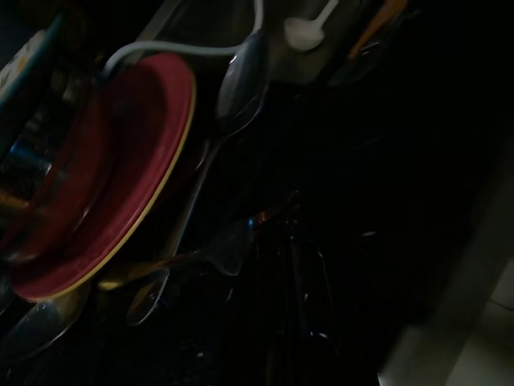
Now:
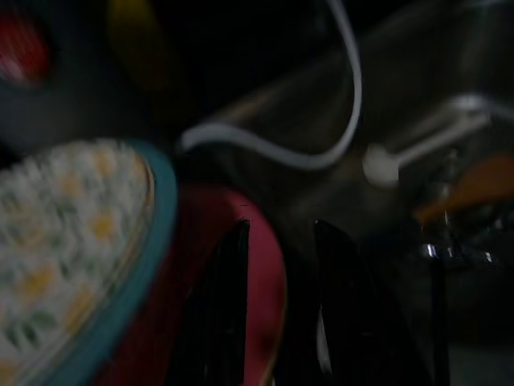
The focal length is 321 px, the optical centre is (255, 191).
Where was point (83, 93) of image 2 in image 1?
out of view
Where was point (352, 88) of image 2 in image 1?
out of view
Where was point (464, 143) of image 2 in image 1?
out of view
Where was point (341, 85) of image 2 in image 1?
out of view
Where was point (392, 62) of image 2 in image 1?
out of view
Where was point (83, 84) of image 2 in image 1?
out of view
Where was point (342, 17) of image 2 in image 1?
out of view
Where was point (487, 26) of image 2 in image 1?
out of view
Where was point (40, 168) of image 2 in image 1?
out of view
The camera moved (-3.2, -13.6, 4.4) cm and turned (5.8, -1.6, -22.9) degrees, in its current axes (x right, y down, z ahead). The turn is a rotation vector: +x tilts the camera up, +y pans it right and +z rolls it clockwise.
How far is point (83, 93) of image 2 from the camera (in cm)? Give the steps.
Same point in image 1: out of view, so can't triangulate
Depth: about 24.2 cm
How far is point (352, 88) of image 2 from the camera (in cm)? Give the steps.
Same point in image 1: out of view, so can't triangulate
Depth: about 49.0 cm
